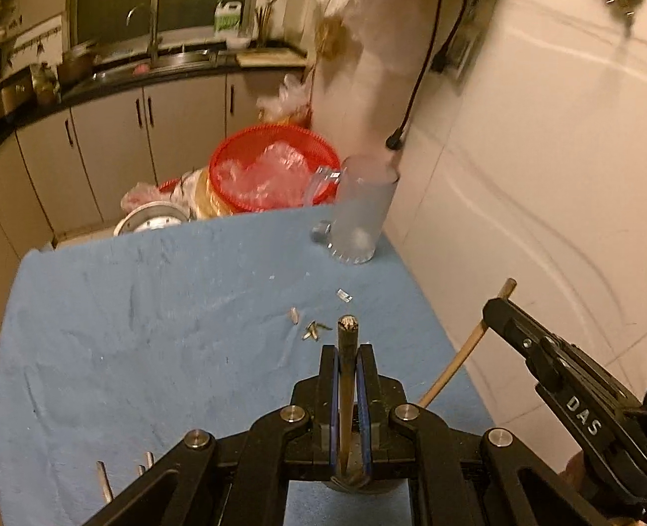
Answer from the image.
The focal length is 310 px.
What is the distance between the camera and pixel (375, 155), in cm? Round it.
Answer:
Relative to the camera, pixel (375, 155) sits at a depth of 74 centimetres.
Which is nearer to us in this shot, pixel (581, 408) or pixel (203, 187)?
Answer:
Of pixel (581, 408) and pixel (203, 187), the one in front from the camera's view is pixel (581, 408).
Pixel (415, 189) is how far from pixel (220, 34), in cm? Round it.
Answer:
As the crow flies, pixel (220, 34) to pixel (415, 189) is 153 centimetres.
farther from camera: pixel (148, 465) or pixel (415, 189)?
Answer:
Seen from the camera, of pixel (148, 465) and pixel (415, 189) the further one is pixel (415, 189).
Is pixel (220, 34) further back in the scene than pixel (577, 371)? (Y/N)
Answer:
Y
